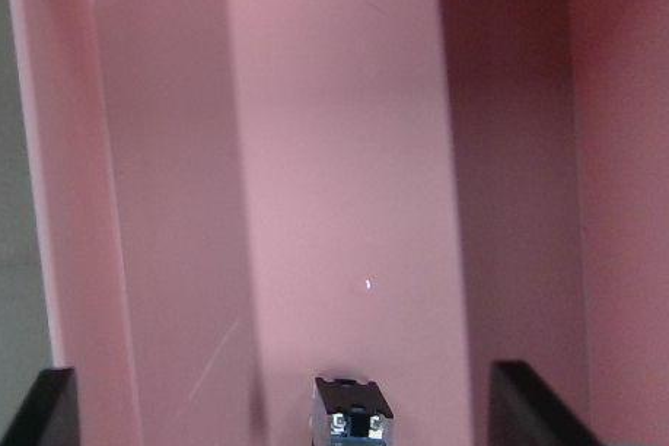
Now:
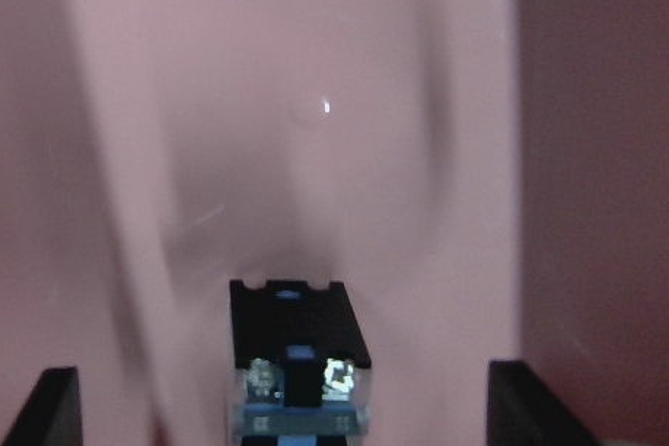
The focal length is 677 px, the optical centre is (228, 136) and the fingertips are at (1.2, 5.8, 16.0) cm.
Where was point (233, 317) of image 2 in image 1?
[320, 394]
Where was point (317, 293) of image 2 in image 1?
[362, 386]
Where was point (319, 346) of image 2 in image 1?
[367, 405]
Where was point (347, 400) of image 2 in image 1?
[381, 438]
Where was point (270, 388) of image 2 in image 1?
[343, 427]
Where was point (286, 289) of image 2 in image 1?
[345, 383]
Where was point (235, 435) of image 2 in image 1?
out of view
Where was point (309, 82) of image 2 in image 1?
[360, 271]
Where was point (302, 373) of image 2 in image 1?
[359, 419]
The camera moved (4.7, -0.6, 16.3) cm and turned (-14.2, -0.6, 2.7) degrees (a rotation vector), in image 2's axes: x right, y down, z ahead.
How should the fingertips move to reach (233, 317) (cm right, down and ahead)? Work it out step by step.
Same point in image 1: (320, 394)
Lens distortion: small
With the camera's turn undone = (320, 394) rotated by (14.2, 0.6, -2.7) degrees = (329, 211)
Disparity in y = 211 − 317 = -106 px
Pixels from centre = 211 − 136 = 75 px
Depth = (focal length × move down − pixels from centre × move ahead) / disparity = (677 × (-0.6) − 75 × 16.3) / (-106) = (-406.2 − 1222.5) / (-106) = -1628.7 / (-106) = 15.4 cm
Right of the camera = (x − centre x) × depth / focal length = (233 − 228) × 15.4 / 677 = 0.1 cm
Down from the camera = (y − centre y) × depth / focal length = (317 − 136) × 15.4 / 677 = 4.1 cm
Offset = (right, down, depth) − fingertips = (0.1, 4.1, 15.4) − (1.2, 5.8, 16.0) = (-1.1, -1.7, -0.6) cm
Is that point where the fingertips would close? maybe
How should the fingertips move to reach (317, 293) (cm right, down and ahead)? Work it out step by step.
Same point in image 1: (362, 386)
Lens distortion: small
With the camera's turn undone = (362, 386) rotated by (14.2, 0.6, -2.7) degrees = (369, 202)
Disparity in y = 202 − 293 = -91 px
Pixels from centre = 202 − 136 = 66 px
Depth = (focal length × move down − pixels from centre × move ahead) / disparity = (677 × (-0.6) − 66 × 16.3) / (-91) = (-406.2 − 1075.8) / (-91) = -1482 / (-91) = 16.3 cm
Right of the camera = (x − centre x) × depth / focal length = (317 − 228) × 16.3 / 677 = 2.1 cm
Down from the camera = (y − centre y) × depth / focal length = (293 − 136) × 16.3 / 677 = 3.8 cm
Offset = (right, down, depth) − fingertips = (2.1, 3.8, 16.3) − (1.2, 5.8, 16.0) = (0.9, -2.0, 0.3) cm
Is that point where the fingertips would close? no
